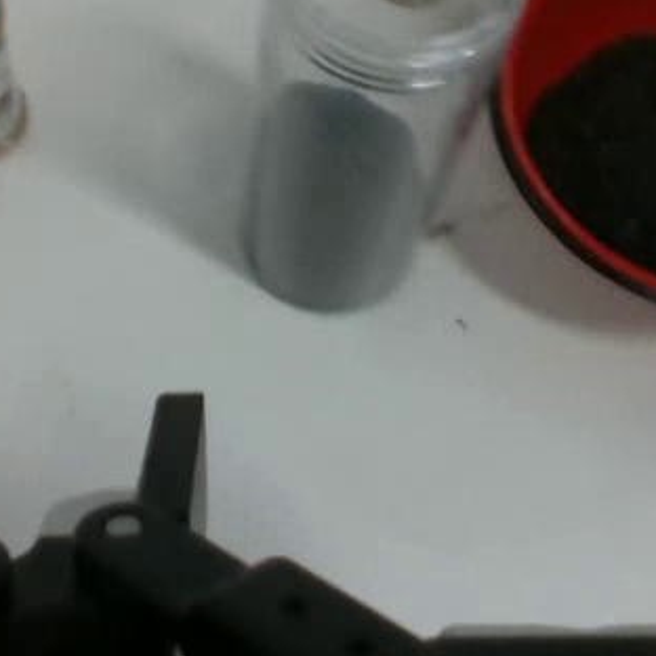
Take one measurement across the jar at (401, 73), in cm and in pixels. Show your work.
Physical size ~ 5.8 cm
Edge pixels: (262, 50), (486, 88)
Apparent size = sqrt((486 - 262)**2 + (88 - 50)**2) = 227 px
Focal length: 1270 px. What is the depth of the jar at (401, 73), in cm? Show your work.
Distance = focal length * physical size / apparent size = 1270 * 5.8 / 227 = 32.4 cm
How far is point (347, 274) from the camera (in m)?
0.420
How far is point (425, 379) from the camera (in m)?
0.451
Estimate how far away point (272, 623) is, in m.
0.113
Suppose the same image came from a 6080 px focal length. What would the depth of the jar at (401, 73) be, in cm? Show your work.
Distance = focal length * physical size / apparent size = 6080 * 5.8 / 227 = 155.3 cm
